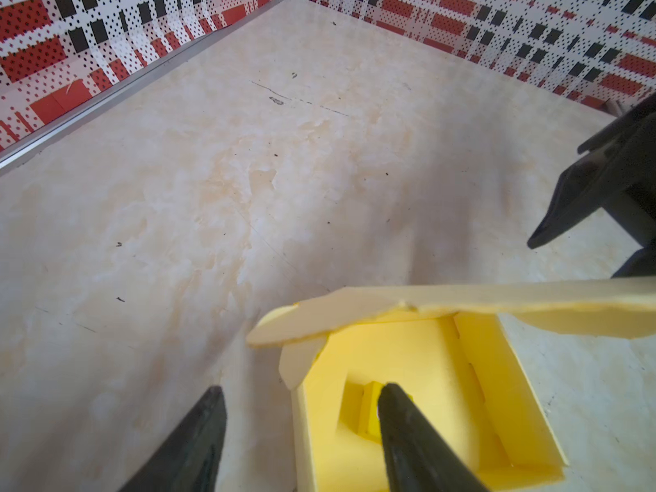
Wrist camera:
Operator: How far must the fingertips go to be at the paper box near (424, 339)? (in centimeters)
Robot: 17.0 centimeters
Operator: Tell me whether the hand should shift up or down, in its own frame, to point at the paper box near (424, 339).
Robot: down
